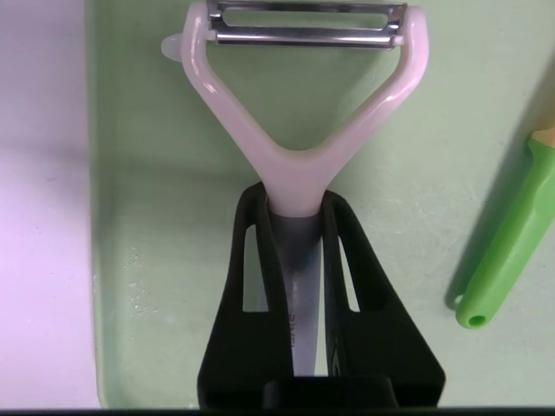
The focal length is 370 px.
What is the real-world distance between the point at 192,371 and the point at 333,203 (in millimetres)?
99

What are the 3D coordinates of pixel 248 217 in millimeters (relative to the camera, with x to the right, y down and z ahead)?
(-11, 3, 137)

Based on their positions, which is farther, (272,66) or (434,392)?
(272,66)

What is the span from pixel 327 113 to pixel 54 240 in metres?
0.112

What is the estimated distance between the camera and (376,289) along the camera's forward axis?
108 mm

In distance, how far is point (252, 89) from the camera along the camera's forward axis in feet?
0.392

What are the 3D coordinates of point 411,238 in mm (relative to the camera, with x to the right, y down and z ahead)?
(51, 12, 144)

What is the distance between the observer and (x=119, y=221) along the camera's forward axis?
13.5 centimetres

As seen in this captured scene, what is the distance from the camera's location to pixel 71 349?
0.160 meters

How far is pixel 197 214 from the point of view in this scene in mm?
136

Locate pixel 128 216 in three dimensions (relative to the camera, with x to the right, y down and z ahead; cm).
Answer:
(-5.5, 0.3, 13.5)

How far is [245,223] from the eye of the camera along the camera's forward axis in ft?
0.439

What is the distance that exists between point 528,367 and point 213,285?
150 mm

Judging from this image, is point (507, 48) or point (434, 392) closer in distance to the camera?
point (434, 392)

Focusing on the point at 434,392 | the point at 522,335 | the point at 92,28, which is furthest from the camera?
the point at 522,335

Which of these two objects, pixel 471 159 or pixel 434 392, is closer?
pixel 434 392

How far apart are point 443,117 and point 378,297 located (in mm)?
65

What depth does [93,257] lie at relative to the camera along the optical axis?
14.2 centimetres

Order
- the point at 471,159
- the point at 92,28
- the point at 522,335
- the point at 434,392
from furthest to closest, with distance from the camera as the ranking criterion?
the point at 522,335, the point at 471,159, the point at 92,28, the point at 434,392

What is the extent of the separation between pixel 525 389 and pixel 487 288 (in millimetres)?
78

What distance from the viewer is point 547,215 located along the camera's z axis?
128 mm

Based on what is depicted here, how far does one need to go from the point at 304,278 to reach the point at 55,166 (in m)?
0.100

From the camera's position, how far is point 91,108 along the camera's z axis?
4.76 inches
